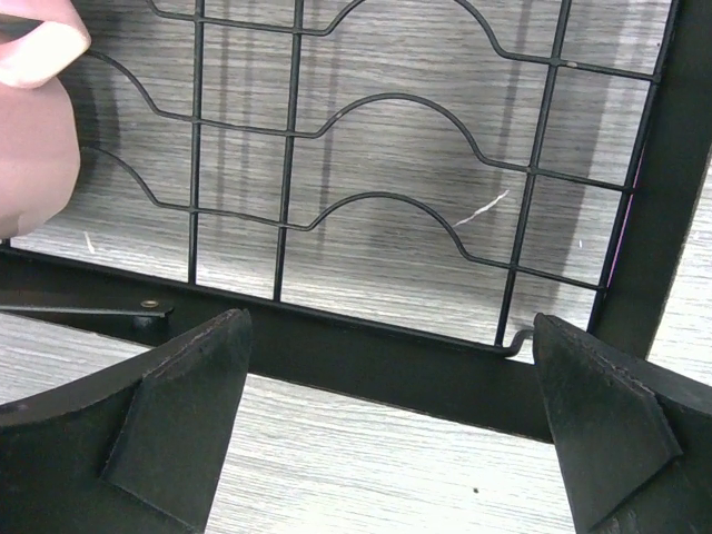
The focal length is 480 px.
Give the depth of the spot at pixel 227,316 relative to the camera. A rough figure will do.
14 centimetres

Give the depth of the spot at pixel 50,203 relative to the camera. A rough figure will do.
20 centimetres

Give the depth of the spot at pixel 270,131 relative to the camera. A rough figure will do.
18 centimetres

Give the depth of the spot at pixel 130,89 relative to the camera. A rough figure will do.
22 centimetres

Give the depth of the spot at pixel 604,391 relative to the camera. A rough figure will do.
10 centimetres

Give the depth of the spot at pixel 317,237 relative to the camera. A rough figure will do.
21 centimetres

